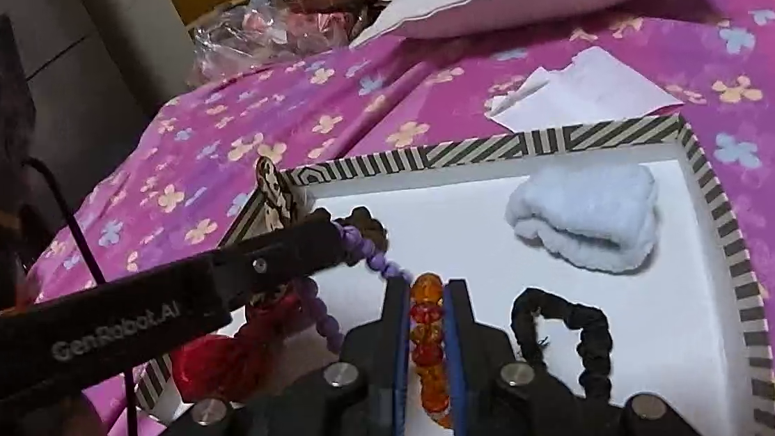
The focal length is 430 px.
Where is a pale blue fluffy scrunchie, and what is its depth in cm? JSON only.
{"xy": [585, 224], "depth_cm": 20.1}
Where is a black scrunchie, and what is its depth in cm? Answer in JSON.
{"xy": [585, 332], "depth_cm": 18.1}
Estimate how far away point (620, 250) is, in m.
0.196
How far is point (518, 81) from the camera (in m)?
0.414
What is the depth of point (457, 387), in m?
0.080
